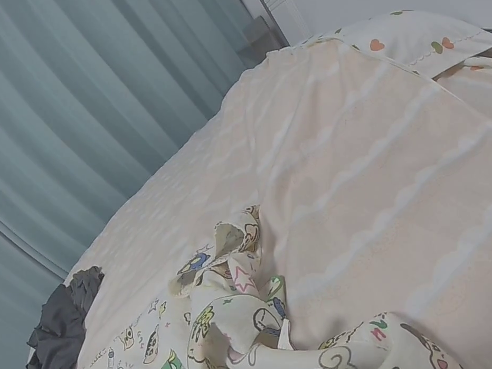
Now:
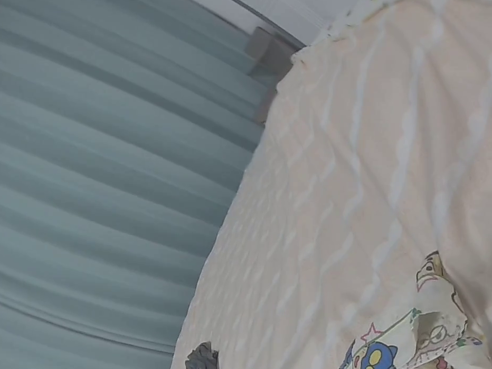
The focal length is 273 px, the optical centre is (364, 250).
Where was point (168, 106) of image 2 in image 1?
[156, 49]
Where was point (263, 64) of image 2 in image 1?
[252, 48]
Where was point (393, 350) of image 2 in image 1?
[207, 257]
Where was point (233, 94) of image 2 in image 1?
[216, 63]
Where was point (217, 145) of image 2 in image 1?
[182, 102]
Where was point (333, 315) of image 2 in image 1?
[193, 243]
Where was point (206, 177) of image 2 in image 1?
[160, 126]
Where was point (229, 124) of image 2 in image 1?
[201, 89]
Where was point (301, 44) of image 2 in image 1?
[286, 44]
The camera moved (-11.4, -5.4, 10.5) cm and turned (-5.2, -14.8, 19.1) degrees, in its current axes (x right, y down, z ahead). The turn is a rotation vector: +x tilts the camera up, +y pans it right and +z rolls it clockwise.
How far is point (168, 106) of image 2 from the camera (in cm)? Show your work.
Match in image 1: (156, 49)
Lens distortion: too large to triangulate
Depth ~ 102.3 cm
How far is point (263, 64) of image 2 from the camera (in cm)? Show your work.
Match in image 1: (252, 48)
Lens distortion: too large to triangulate
Depth ~ 102.6 cm
